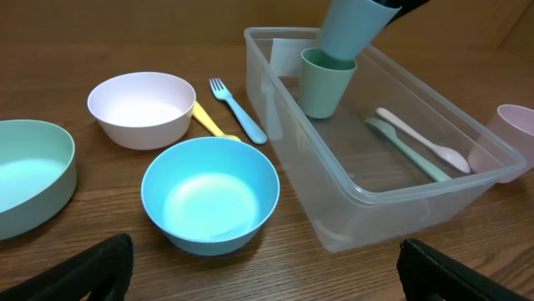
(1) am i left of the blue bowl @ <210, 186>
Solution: no
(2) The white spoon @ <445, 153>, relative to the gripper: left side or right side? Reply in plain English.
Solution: To center on the white spoon @ <445, 153>, the arm must translate right.
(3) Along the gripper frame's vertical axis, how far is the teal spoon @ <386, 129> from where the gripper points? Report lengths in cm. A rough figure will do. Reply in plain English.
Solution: The gripper's vertical error to the teal spoon @ <386, 129>, expressed in its own frame, is 7 centimetres down.
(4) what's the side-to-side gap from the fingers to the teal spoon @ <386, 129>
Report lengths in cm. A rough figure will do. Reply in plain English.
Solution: Compared with the fingertips, the teal spoon @ <386, 129> sits off to the side by 17 centimetres to the right.
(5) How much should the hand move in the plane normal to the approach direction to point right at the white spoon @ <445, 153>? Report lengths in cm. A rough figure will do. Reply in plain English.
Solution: The sideways and vertical offset from the gripper's axis to the white spoon @ <445, 153> is 19 centimetres to the right and 6 centimetres down.
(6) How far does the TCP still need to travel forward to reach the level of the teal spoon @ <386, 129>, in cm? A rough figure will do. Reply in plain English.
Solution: The teal spoon @ <386, 129> lies ahead of the gripper tips, along the gripper axis, by 29 centimetres.
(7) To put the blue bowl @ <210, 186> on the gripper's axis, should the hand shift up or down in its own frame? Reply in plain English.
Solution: To aim directly at the blue bowl @ <210, 186>, the end effector must shift, in its own frame, down.
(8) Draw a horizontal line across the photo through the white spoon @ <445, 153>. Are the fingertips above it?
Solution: No.
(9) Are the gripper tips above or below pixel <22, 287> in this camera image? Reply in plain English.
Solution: The gripper tips appear above pixel <22, 287> in the camera image.
